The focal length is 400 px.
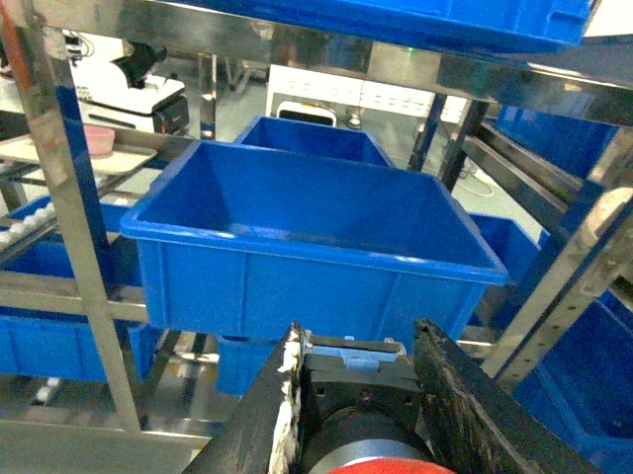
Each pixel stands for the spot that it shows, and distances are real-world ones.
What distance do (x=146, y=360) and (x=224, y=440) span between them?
993 millimetres

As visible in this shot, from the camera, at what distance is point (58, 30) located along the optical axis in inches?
15.66

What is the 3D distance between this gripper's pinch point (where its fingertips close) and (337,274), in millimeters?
403

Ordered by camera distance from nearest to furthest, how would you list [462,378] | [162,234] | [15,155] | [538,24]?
[462,378] → [538,24] → [162,234] → [15,155]

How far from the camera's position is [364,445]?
76 mm

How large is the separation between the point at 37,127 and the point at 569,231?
65.6 cm

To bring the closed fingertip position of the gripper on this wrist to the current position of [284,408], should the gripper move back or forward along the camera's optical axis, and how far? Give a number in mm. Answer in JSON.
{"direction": "back", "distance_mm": 31}

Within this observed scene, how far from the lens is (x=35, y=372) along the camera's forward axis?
0.898m

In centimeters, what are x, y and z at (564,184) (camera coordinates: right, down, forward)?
(46.4, -11.8, 77.7)

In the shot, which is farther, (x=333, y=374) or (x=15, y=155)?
(x=15, y=155)

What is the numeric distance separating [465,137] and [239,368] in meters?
0.873

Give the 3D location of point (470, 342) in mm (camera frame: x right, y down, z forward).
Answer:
(238, 161, 657)

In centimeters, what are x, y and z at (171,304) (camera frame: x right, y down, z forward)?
(-20.3, 8.0, 52.8)

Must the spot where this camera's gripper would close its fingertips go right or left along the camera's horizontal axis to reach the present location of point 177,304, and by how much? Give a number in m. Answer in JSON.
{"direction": "left", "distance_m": 0.204}

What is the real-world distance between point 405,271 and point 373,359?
40.4 centimetres

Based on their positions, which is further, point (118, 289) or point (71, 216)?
point (118, 289)

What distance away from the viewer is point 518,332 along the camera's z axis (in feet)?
2.105

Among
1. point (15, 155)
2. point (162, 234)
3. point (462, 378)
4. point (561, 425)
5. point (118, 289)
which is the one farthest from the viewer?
point (15, 155)

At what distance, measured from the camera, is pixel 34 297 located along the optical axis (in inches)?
23.19

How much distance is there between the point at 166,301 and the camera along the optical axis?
1.704 ft

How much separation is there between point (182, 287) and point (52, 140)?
22.0 cm

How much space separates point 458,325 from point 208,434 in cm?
63.4

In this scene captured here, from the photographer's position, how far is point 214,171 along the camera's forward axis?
31.01 inches

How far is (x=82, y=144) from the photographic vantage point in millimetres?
471

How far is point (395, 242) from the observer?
2.855 ft

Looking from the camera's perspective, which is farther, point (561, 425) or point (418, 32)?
point (561, 425)

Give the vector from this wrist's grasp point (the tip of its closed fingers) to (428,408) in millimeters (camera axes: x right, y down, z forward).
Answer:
(13, 12, -16)
